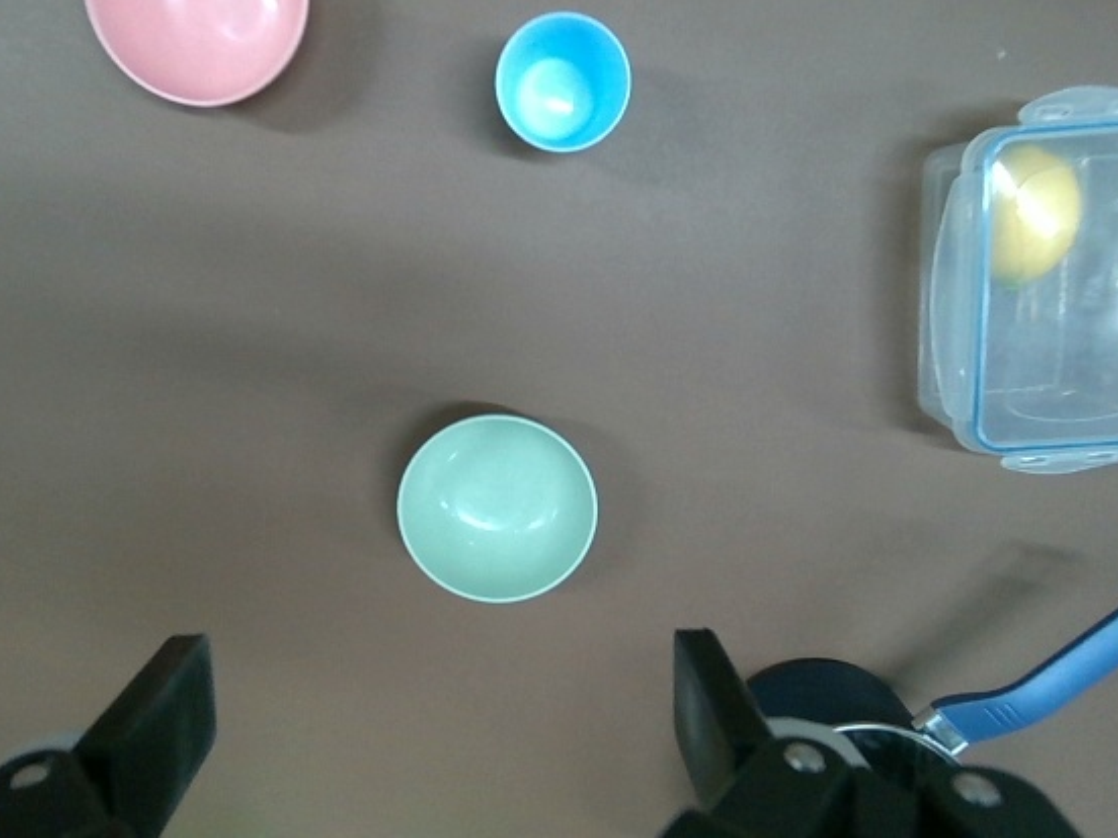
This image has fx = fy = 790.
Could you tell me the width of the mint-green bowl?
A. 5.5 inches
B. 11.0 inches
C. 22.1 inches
A

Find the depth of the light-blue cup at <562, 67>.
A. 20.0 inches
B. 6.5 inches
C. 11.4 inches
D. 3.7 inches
A

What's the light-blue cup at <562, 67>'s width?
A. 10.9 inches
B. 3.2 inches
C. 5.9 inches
B

